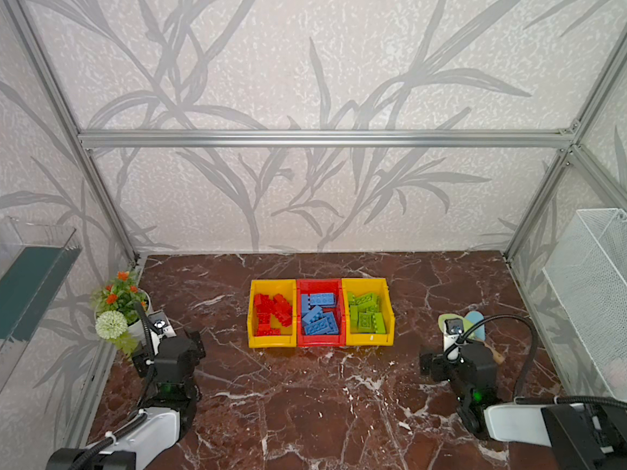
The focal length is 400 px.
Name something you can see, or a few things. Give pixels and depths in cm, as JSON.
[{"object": "green lego long", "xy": [361, 320], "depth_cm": 104.4}, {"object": "blue lego near bins", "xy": [315, 299], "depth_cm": 107.9}, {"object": "blue lego tilted", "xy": [317, 322], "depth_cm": 103.6}, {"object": "red middle bin", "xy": [306, 287], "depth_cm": 111.2}, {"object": "red lego", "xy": [265, 306], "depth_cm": 104.0}]
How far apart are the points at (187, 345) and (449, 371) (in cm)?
52.5
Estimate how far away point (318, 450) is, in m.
0.861
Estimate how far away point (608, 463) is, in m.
0.459
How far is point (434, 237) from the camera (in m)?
1.239
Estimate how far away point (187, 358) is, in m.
0.697
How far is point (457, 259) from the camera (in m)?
1.223
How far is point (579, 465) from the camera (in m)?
0.459
